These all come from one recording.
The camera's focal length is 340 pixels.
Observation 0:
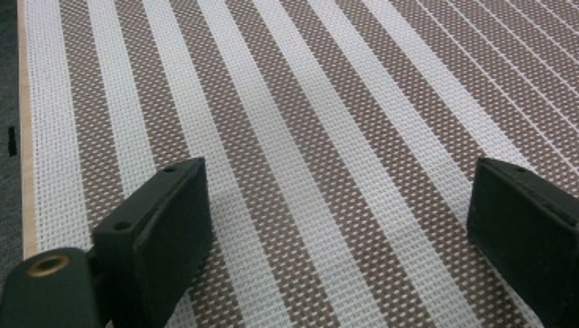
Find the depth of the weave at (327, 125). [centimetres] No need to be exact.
12 centimetres
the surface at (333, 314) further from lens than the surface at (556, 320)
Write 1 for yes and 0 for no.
1
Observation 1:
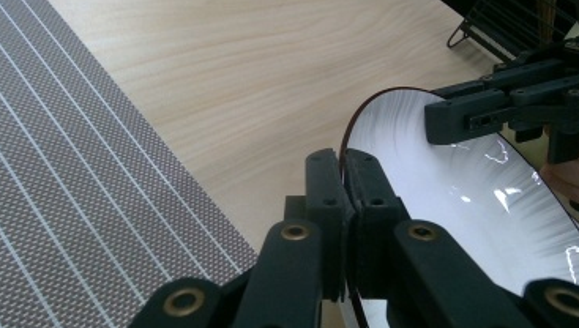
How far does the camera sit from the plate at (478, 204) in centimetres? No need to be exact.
19 centimetres
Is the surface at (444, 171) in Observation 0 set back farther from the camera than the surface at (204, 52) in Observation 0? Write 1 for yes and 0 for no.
0
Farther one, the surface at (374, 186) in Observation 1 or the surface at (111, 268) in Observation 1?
The surface at (111, 268) in Observation 1
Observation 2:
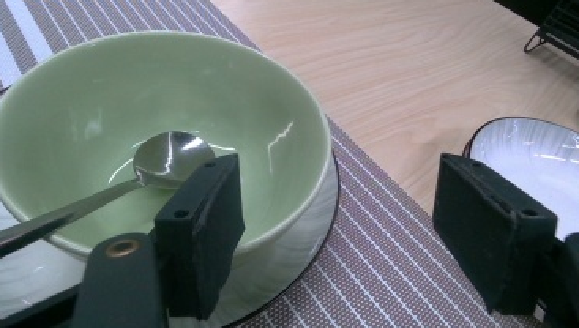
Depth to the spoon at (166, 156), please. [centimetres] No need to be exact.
17 centimetres
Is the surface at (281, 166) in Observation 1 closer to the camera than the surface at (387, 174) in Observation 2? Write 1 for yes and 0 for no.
1
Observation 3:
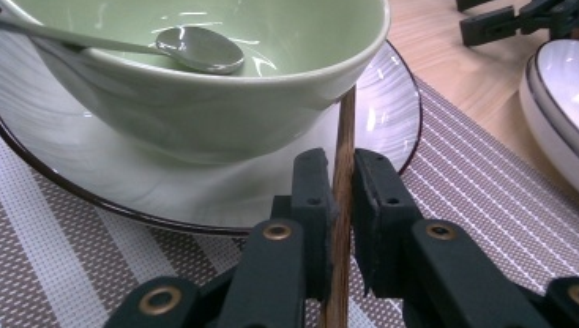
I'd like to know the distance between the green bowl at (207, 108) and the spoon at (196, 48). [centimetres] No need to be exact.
8 centimetres
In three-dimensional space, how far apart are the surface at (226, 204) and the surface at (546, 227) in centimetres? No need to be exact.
17 centimetres
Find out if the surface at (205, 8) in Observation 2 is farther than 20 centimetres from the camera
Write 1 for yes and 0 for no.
1
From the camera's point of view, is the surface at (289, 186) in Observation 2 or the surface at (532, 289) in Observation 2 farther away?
The surface at (289, 186) in Observation 2
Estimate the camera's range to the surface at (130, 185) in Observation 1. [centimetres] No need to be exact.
17 centimetres
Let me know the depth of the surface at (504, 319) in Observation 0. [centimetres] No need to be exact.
9 centimetres
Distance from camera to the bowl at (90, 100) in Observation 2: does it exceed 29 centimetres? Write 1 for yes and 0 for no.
0
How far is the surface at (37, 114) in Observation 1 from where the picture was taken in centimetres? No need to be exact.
17 centimetres
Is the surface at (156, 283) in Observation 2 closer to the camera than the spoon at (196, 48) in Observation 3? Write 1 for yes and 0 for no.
1
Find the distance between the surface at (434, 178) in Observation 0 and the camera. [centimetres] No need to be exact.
11 centimetres
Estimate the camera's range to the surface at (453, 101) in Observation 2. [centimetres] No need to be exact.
33 centimetres
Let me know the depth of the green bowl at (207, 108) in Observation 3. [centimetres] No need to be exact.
9 centimetres
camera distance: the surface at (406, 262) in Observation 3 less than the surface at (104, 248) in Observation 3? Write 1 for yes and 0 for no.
1
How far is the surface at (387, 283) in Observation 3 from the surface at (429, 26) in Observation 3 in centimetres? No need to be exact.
28 centimetres
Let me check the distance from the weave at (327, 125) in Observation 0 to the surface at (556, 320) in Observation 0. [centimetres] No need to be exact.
8 centimetres
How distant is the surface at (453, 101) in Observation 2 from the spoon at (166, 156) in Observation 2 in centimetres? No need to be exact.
28 centimetres
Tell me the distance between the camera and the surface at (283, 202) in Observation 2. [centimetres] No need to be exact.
16 centimetres
